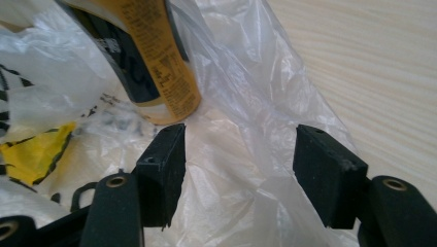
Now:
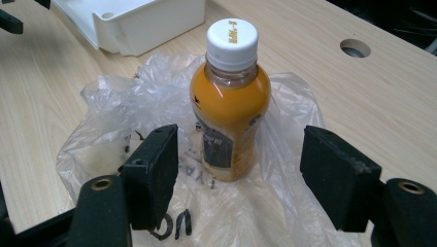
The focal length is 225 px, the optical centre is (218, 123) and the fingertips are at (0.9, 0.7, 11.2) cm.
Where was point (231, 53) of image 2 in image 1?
out of view
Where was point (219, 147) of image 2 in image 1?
[123, 59]
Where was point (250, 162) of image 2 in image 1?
[193, 88]
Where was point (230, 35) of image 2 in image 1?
out of view
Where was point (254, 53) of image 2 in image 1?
out of view
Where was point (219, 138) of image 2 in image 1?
[108, 36]
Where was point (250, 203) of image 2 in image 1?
[203, 140]
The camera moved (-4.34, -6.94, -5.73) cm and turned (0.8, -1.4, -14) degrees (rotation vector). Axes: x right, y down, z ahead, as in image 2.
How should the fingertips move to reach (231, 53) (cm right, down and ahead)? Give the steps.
Same point in image 1: out of view, so can't triangulate
Depth by eye ≈ 12.3 cm
Right of the camera = (x - centre x) * depth / focal length = (231 - 218) * 12.3 / 225 = 0.7 cm
Down from the camera = (y - centre y) * depth / focal length = (53 - 123) * 12.3 / 225 = -3.8 cm
Offset = (right, down, depth) - fingertips = (0.7, -3.8, 12.3) - (0.9, 0.7, 11.2) = (-0.2, -4.5, 1.1) cm
Between the fingers? no
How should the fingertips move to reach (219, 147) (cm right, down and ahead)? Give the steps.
Same point in image 1: (123, 59)
Lens distortion: small
Without the rotation = (123, 59) rotated by (-0.8, 1.4, 14) degrees = (147, 43)
Shift in y = 43 - 147 = -104 px
Pixels from centre = 43 - 123 = -80 px
Depth = (focal length * move down - pixels from centre * move ahead) / shift = (225 * (-6.94) - (-80) * (-5.73)) / (-104) = (-1561.5 - 458.4) / (-104) = -2019.9 / (-104) = 19.4 cm
Right of the camera = (x - centre x) * depth / focal length = (219 - 218) * 19.4 / 225 = 0.1 cm
Down from the camera = (y - centre y) * depth / focal length = (147 - 123) * 19.4 / 225 = 2.1 cm
Offset = (right, down, depth) - fingertips = (0.1, 2.1, 19.4) - (0.9, 0.7, 11.2) = (-0.8, 1.4, 8.2) cm
Between the fingers? no
